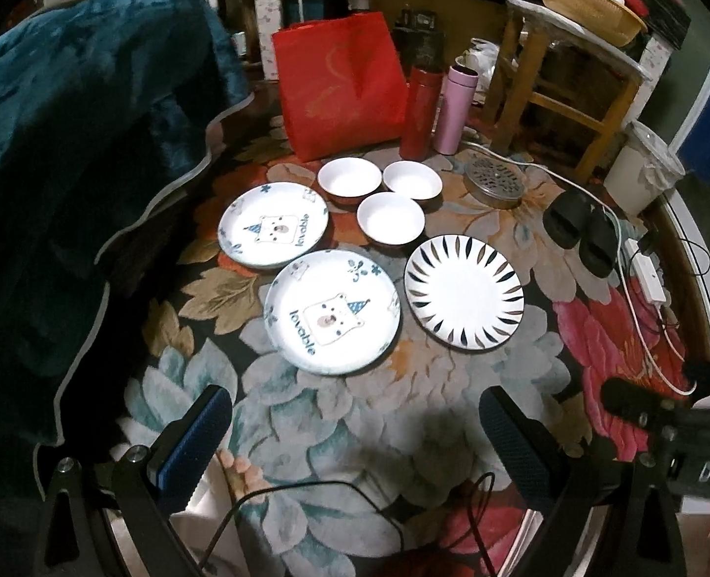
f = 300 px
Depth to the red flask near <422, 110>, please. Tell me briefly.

I'd say 0.518 m.

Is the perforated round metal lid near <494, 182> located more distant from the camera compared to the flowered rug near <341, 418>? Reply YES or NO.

YES

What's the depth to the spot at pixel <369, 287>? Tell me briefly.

About 0.452 m from the camera.

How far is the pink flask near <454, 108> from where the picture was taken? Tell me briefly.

I'd say 0.543 m.

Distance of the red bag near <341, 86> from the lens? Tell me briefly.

I'd say 0.467 m.

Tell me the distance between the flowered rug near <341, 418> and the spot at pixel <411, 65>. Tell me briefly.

The distance is about 1.007 m.

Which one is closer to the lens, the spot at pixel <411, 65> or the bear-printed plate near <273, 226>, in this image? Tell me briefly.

Looks like the bear-printed plate near <273, 226>.

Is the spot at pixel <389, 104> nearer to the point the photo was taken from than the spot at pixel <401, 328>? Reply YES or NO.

NO

